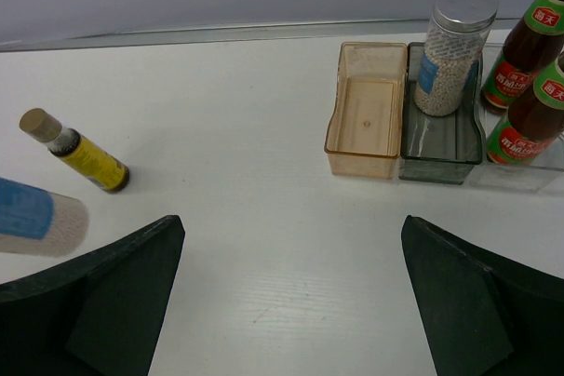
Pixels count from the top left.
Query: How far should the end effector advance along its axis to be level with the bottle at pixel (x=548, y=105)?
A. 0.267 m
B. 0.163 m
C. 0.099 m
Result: B
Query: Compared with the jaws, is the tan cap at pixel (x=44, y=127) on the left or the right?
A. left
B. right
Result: A
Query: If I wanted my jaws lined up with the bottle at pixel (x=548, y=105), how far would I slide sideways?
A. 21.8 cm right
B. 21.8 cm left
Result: A
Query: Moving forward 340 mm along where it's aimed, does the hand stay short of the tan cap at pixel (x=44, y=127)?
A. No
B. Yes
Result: A
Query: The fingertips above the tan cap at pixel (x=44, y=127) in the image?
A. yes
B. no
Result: B
